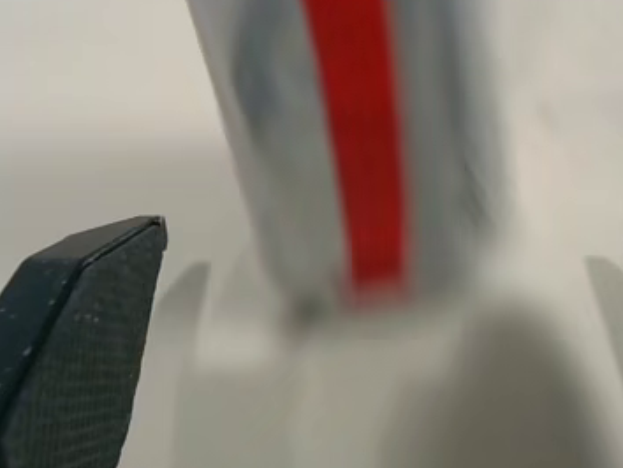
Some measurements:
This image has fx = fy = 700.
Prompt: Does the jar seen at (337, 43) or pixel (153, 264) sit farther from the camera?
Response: pixel (153, 264)

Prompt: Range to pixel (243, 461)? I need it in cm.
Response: 10.8

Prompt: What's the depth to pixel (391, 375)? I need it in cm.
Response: 11.2

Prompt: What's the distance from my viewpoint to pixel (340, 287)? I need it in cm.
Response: 12.3

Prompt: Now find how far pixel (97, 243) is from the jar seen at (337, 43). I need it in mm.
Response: 38

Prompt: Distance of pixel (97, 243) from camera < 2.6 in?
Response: no

